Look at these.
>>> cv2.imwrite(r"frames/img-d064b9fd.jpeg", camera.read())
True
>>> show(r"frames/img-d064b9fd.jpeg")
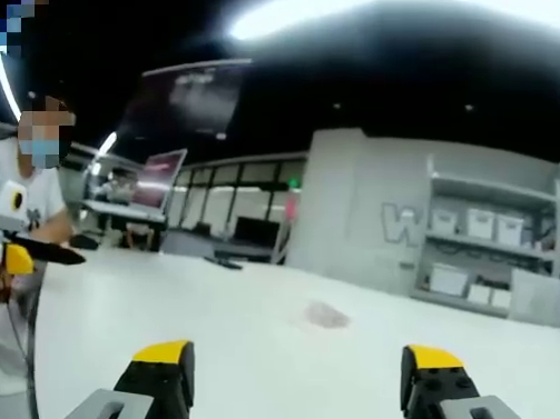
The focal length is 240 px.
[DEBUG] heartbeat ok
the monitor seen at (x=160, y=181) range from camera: 792 mm
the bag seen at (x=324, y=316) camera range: 451 mm
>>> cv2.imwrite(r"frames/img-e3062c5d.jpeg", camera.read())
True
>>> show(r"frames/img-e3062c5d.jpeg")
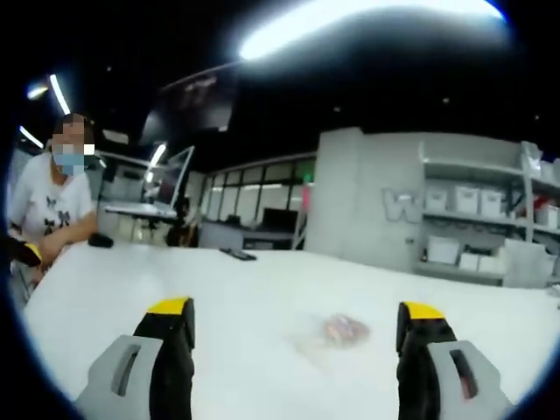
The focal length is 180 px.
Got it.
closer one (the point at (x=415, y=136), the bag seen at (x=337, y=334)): the bag seen at (x=337, y=334)
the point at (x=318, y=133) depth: 3306 mm
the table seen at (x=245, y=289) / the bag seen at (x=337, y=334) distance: 234 mm
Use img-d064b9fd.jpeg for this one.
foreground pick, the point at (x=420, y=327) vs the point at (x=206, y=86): the point at (x=420, y=327)
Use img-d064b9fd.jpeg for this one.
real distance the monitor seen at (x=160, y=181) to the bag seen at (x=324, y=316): 714 mm
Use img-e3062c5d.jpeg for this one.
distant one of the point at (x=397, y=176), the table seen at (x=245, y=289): the point at (x=397, y=176)
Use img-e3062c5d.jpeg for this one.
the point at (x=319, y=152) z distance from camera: 3023 mm
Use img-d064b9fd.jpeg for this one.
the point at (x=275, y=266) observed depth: 1272 mm
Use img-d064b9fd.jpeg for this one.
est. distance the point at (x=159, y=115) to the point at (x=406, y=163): 2817 mm
